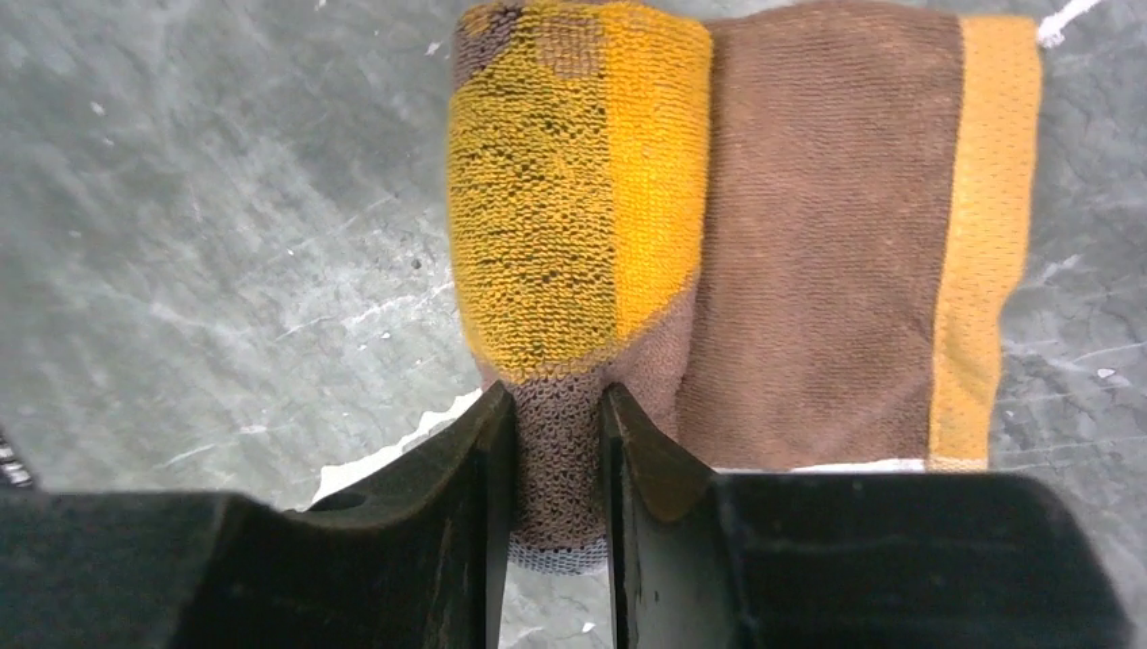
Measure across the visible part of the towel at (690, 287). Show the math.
Actual size ≈ 13.4 cm
Opposite edges: (457, 287), (1013, 287)
Size in the image = 1013 - 457 = 556 px
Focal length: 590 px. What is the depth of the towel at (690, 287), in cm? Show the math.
Distance = focal length × actual size / size in the image = 590 × 13.4 / 556 = 14.2 cm
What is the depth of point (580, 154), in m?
0.122
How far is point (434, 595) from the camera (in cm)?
6.7
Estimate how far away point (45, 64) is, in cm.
19.6
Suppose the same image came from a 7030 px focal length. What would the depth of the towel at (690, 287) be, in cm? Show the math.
Distance = focal length × actual size / size in the image = 7030 × 13.4 / 556 = 169.4 cm
